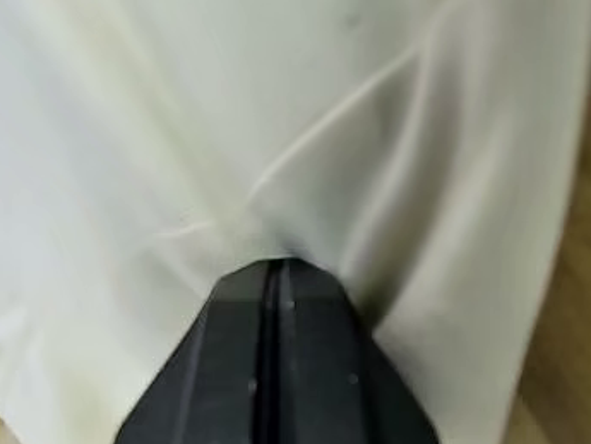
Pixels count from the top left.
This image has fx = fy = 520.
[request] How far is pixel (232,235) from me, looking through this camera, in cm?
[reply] 9.3
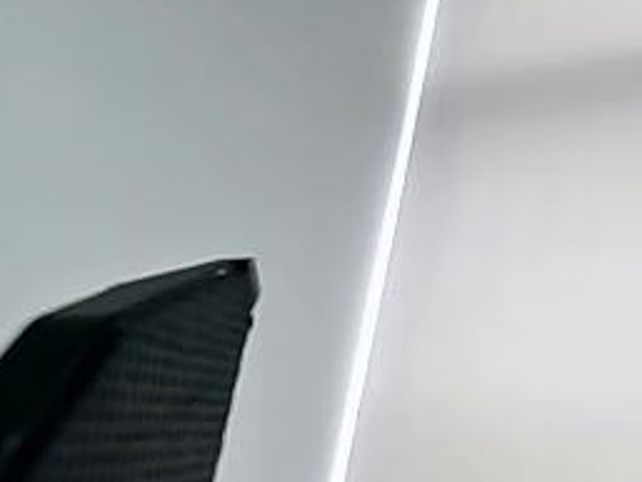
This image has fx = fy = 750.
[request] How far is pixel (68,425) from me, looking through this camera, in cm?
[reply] 6.7
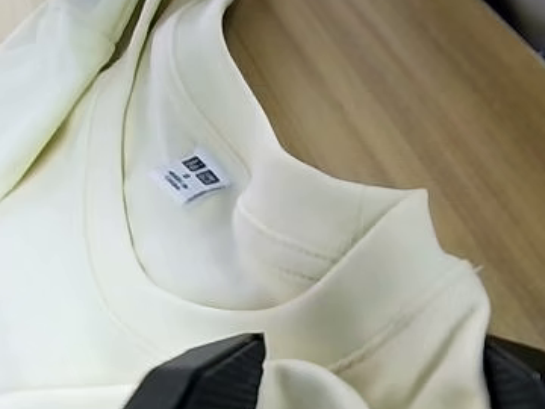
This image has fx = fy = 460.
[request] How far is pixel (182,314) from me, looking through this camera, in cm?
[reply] 12.4
